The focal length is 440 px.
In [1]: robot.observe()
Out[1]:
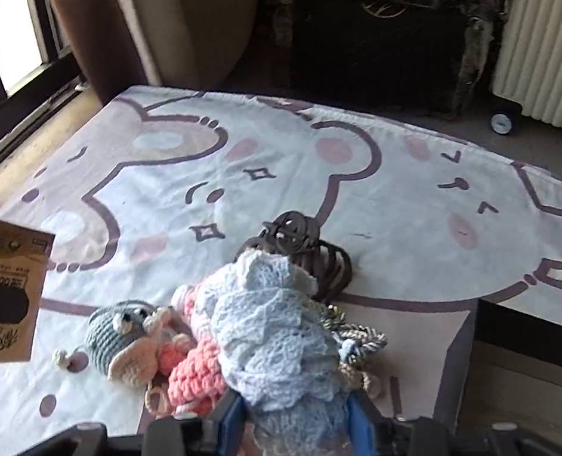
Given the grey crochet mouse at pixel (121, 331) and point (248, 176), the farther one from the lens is point (248, 176).
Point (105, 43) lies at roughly 58 cm from the camera.
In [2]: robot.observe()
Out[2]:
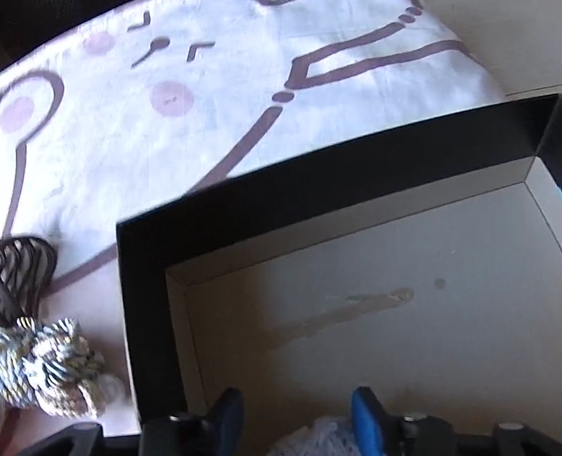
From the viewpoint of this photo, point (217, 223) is 18 cm away.
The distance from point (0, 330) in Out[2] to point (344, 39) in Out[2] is 29 cm.
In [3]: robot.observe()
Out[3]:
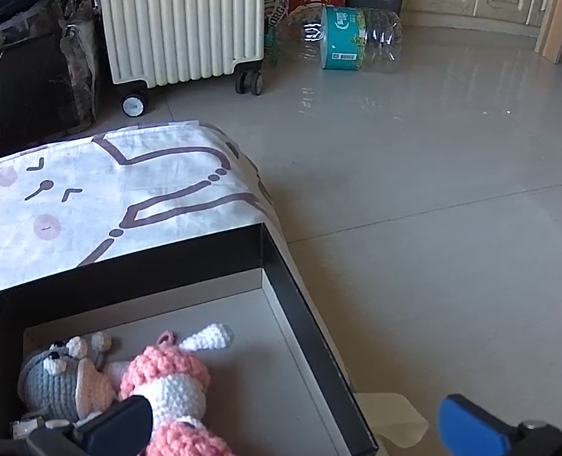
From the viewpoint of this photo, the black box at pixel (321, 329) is 24 cm away.
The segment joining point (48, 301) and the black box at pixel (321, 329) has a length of 19 cm.
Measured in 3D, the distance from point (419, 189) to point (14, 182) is 63 cm.
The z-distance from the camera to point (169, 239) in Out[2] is 18 cm.
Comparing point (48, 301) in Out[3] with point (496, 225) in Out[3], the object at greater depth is point (496, 225) in Out[3].
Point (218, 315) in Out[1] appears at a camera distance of 14 cm.
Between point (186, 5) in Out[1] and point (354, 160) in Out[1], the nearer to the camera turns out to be point (354, 160) in Out[1].
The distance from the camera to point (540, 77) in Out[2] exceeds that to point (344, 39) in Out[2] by 17 cm.
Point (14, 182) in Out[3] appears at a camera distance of 46 cm.
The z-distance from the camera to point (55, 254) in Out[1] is 41 cm.
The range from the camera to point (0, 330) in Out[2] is 20 cm.
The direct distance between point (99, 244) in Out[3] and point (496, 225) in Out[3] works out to 61 cm.
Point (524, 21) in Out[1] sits 71 cm from the camera.
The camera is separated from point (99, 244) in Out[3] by 39 cm.
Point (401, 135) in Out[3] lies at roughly 88 cm from the camera.
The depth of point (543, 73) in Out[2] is 47 cm.
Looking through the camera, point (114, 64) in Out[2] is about 35 cm away.
